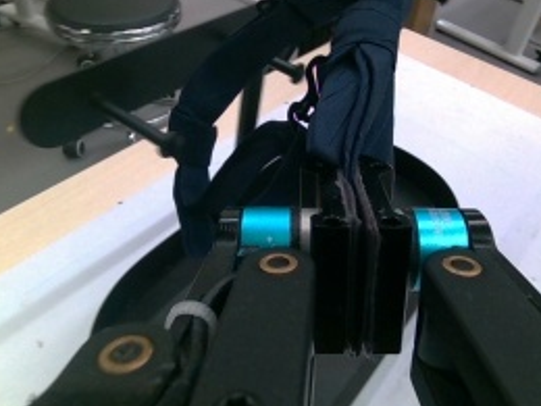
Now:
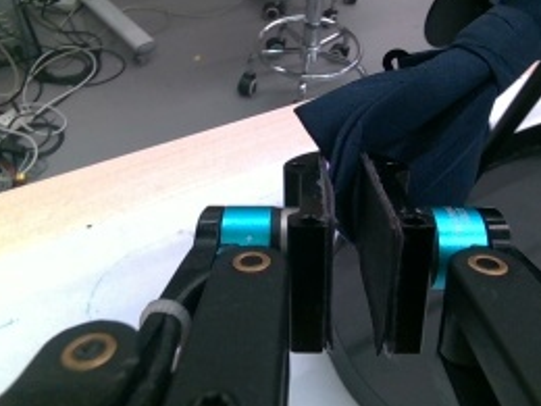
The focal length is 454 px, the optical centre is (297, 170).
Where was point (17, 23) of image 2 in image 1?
out of view
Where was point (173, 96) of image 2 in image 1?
out of view
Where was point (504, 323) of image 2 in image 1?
on the gripper
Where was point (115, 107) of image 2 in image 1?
out of view
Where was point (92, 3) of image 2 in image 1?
out of view
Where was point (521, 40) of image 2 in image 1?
moved
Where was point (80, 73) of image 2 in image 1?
out of view
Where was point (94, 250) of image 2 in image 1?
out of view
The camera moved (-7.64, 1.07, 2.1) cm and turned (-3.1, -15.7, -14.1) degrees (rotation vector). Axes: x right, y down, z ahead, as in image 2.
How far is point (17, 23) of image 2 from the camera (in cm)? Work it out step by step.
Same point in image 1: out of view, so can't triangulate
Depth ≈ 135.9 cm
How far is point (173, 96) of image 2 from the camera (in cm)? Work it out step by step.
Same point in image 1: out of view, so can't triangulate
Depth ≈ 139.6 cm
